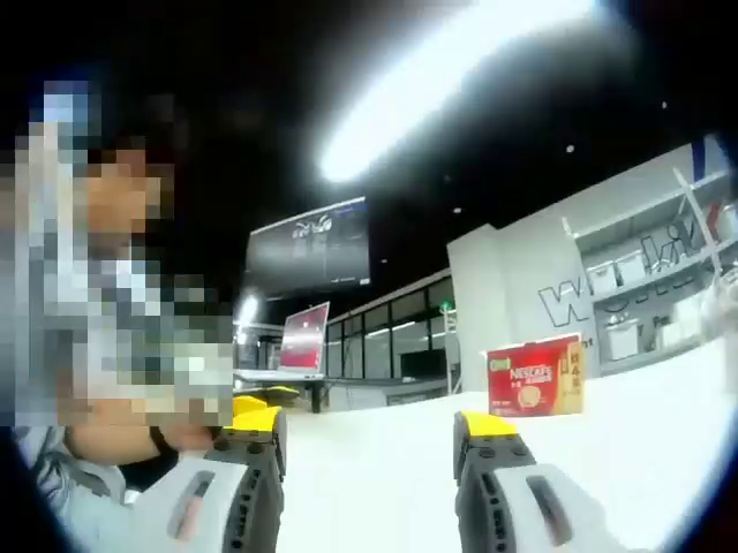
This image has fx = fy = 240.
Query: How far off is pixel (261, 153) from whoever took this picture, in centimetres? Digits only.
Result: 176.0
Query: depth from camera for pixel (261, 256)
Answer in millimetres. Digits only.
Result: 988
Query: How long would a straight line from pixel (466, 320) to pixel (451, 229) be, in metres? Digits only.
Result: 1.173
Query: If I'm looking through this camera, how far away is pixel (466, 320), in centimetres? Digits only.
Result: 283.2
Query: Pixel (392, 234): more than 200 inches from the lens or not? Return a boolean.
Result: False
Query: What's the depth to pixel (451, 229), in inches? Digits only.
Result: 115.7
